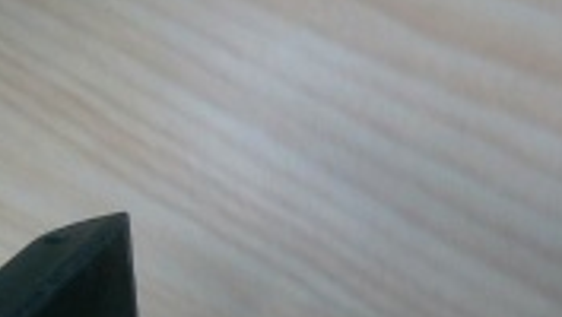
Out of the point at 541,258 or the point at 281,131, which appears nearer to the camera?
the point at 541,258

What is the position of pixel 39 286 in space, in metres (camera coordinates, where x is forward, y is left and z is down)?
(0.074, 0.025, 0.014)

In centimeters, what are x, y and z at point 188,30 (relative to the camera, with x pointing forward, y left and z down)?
(17.3, 2.2, -3.1)

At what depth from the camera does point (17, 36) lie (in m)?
0.18

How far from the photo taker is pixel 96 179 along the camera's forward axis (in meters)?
0.15

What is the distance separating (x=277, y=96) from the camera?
0.16 metres

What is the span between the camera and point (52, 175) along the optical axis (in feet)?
0.52

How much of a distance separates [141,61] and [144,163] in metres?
0.03

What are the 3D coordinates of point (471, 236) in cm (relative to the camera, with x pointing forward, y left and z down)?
(13.2, -3.8, 1.5)

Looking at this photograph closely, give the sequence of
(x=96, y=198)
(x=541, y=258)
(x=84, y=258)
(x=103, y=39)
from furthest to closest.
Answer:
(x=103, y=39)
(x=96, y=198)
(x=541, y=258)
(x=84, y=258)

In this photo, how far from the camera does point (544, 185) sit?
136 mm

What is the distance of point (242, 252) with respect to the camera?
5.48 inches

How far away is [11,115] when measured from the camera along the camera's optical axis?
0.17 m

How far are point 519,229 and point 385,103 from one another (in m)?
0.04

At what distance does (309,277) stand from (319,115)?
0.04m

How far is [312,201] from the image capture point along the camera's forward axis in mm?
143

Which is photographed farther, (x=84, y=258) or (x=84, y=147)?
(x=84, y=147)

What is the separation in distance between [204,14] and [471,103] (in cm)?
6.9

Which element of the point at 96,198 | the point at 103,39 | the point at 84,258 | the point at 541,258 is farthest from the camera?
the point at 103,39

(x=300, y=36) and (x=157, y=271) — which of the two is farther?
(x=300, y=36)

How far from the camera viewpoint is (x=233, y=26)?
0.17 m
